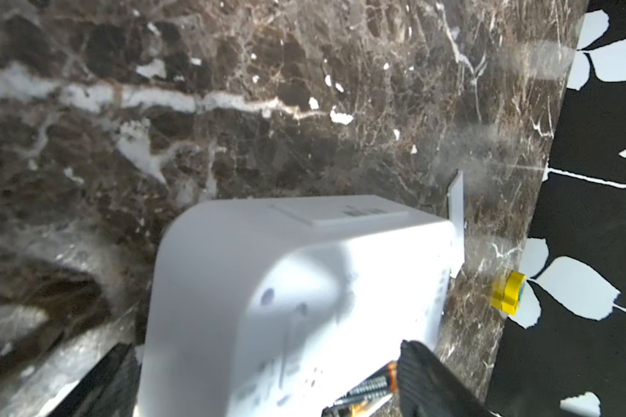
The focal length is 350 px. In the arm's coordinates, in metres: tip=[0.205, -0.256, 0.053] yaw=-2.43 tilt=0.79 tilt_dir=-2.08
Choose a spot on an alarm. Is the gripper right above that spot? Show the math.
Alarm: at (285, 288)
Where the gripper would land: (261, 357)
Error right in the picture ≈ 0.000 m
Error up in the picture ≈ 0.023 m
Picture right, in the arm's axes = (cos(yaw), sin(yaw)) = (cos(-2.43), sin(-2.43)) = (-0.757, -0.653)
Picture up, in the arm's axes = (-sin(yaw), cos(yaw)) = (0.653, -0.757)
Move = error right × picture right + error up × picture up = 0.000 × (-0.757, -0.653) + 0.023 × (0.653, -0.757) = (0.015, -0.017) m
Target = tip + move = (0.205, -0.256) + (0.015, -0.017) = (0.220, -0.273) m
Distance to move = √(0.015² + (-0.017)²) = 0.023 m
Lined up (within 0.02 m)? 0.023 ≥ 0.02, so no
